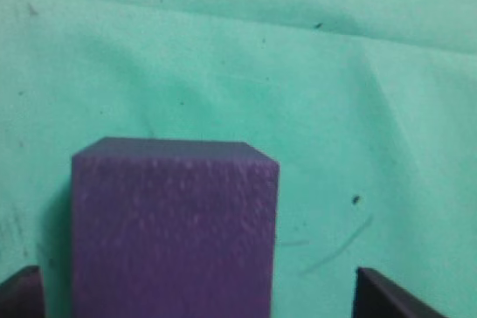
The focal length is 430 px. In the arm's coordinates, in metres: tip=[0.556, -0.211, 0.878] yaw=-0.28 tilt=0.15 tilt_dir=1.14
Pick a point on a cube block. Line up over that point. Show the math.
Cube block: at (174, 257)
Spot straight below the gripper: (195, 262)
Offset right in the image ≈ -0.006 m
Offset up in the image ≈ 0.002 m
Image right, in the arm's axes = (cos(yaw), sin(yaw)) = (cos(-0.28), sin(-0.28)) = (0.961, -0.276)
Image up, in the arm's axes = (-sin(yaw), cos(yaw)) = (0.276, 0.961)
Move = offset right * image right + offset up * image up = -0.006 * (0.961, -0.276) + 0.002 * (0.276, 0.961) = (-0.005, 0.004) m
Goal = tip + move = (0.556, -0.211) + (-0.005, 0.004) = (0.551, -0.207) m
Distance to move = sqrt((-0.005)^2 + 0.004^2) = 0.006 m
Lined up before the move (within 0.02 m)? 0.006 < 0.02, so yes
